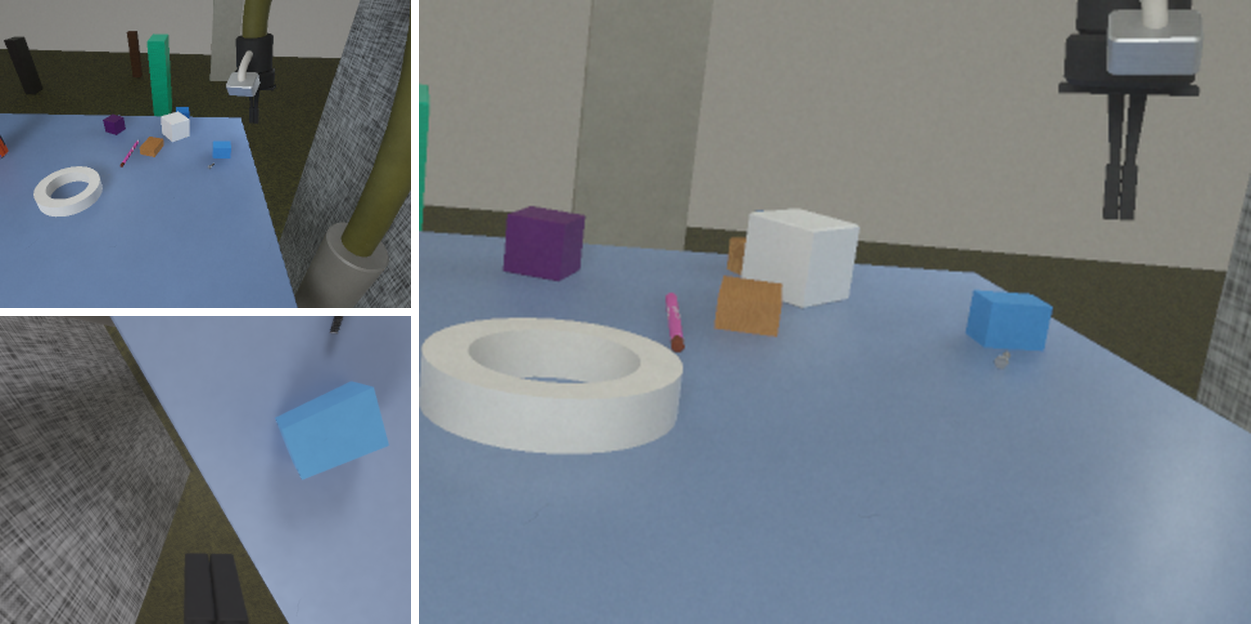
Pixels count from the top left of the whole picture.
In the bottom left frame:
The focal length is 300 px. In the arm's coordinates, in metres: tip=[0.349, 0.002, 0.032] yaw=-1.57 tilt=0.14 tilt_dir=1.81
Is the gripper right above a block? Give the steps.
Block: pixel (333, 428)
Spot straight below the gripper: (218, 481)
Error right in the image ≈ 0.055 m
Error up in the image ≈ 0.045 m
Image right, in the arm's axes = (cos(yaw), sin(yaw)) = (cos(-1.57), sin(-1.57)) = (0.001, -1.000)
Image up, in the arm's axes = (-sin(yaw), cos(yaw)) = (1.000, 0.001)
Move = error right × image right + error up × image up = 0.055 × (0.001, -1.000) + 0.045 × (1.000, 0.001) = (0.045, -0.055) m
Goal = tip + move = (0.349, 0.002) + (0.045, -0.055) = (0.394, -0.053) m
Length of the move = √(0.045² + (-0.055)²) = 0.071 m
Lined up (within 0.02 m)? 0.071 ≥ 0.02, so no
